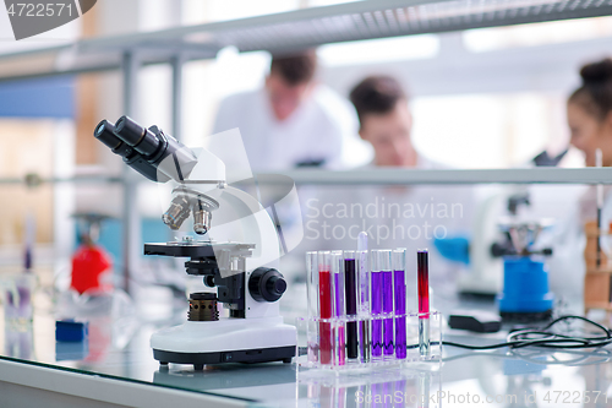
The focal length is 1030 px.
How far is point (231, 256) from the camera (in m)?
1.402
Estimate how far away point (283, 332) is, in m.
1.410
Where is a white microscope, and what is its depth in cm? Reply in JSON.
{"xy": [212, 256], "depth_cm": 139.1}
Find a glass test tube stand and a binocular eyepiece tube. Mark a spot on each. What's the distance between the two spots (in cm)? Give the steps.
Glass test tube stand: pixel (371, 360), depth ≈ 135.4 cm
Binocular eyepiece tube: pixel (147, 150), depth ≈ 135.5 cm
Offset in the image plane ≈ 40.5 cm
Depth offset = 135.5 − 135.4 = 0.1 cm
Distance = √(offset in the image plane² + depth offset²) = √(40.5² + 0.1²) = 40.5 cm
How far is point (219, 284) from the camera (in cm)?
141.6
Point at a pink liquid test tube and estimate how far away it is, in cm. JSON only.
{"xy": [339, 306], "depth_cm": 134.6}
